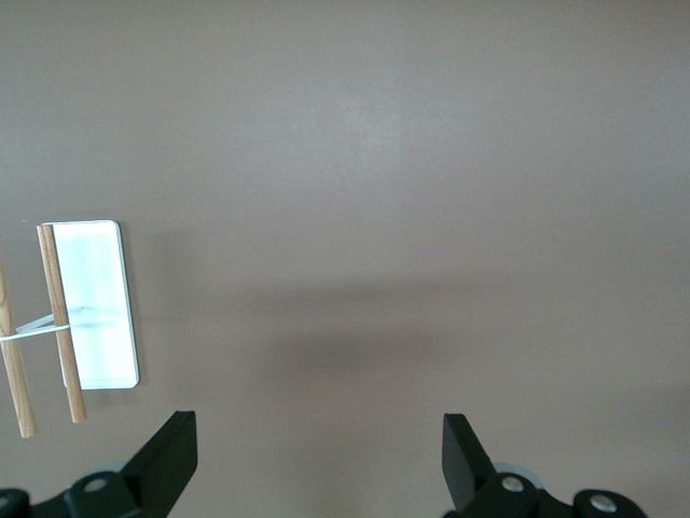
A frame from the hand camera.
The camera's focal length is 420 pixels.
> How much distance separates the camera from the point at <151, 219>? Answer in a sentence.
From the lens, the point at <151, 219> is about 56.3 centimetres away.
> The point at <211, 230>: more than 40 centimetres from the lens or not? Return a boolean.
true
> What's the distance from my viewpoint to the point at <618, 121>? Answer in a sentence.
By my estimate, the point at <618, 121> is 52.5 centimetres from the camera.
